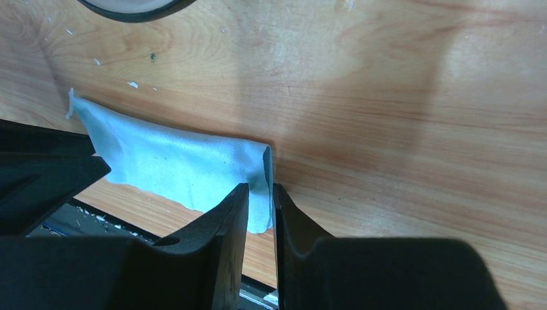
(1) Along the gripper's pointing direction, how far is the fingertip plane from the light blue cloth at (188, 166)? Reply in plain English.
Solution: The light blue cloth at (188, 166): 0.021 meters.
(2) Sideways adjustment for the light blue cloth at (188, 166)? Reply in plain English.
Solution: It comes to 0.044 meters left.
